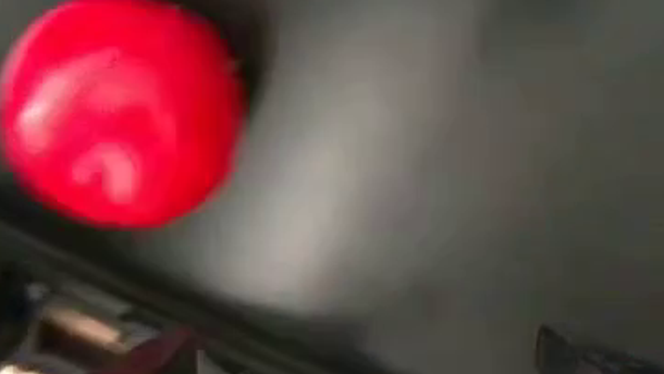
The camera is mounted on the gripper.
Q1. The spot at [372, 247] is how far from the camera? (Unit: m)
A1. Around 0.239 m.

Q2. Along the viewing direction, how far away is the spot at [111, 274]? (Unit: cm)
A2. Around 25.4 cm.

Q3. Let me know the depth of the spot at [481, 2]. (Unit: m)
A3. Around 0.188 m.

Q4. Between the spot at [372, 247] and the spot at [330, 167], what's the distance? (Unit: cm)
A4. Around 3.9 cm.

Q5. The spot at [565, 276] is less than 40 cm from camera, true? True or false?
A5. True.

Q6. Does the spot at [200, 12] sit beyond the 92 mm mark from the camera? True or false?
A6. True.

